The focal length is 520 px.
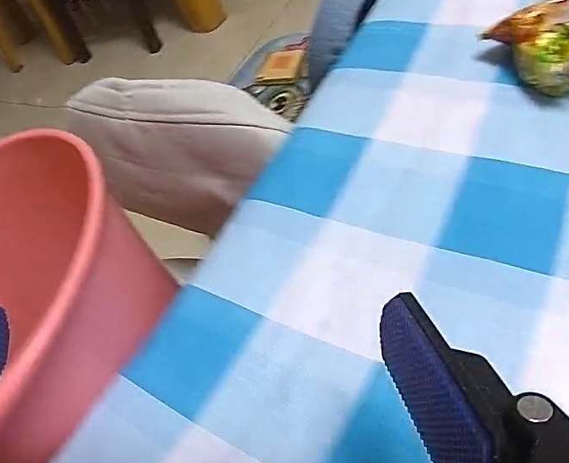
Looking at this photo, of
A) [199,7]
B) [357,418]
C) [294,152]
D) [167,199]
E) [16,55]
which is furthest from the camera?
[16,55]

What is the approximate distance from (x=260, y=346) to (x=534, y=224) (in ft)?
0.434

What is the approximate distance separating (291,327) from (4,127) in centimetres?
158.8

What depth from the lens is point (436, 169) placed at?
25.3cm

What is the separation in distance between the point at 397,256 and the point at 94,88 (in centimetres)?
28.7

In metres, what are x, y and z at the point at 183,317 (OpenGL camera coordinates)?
(-0.047, -0.042, -0.246)

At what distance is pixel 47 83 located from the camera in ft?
5.105

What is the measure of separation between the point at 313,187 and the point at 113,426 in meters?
0.155

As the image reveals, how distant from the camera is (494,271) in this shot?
211 millimetres

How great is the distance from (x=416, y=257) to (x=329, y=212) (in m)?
0.053

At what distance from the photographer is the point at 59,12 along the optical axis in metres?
1.436

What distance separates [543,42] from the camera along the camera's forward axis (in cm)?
23.9

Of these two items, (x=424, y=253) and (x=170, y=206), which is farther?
(x=170, y=206)

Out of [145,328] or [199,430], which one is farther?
[145,328]

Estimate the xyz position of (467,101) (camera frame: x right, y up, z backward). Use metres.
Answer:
(0.104, 0.069, -0.274)

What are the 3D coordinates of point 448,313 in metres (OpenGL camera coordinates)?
(0.068, -0.034, -0.207)

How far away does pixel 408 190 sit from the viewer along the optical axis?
25.1 cm

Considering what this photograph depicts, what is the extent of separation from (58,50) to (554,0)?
1.674 metres

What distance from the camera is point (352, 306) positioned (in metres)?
0.224

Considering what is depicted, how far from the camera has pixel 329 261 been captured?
0.793ft

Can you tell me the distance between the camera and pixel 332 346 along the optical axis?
0.215 m

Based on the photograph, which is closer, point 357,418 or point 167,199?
point 357,418

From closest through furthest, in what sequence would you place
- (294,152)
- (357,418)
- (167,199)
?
(357,418)
(294,152)
(167,199)
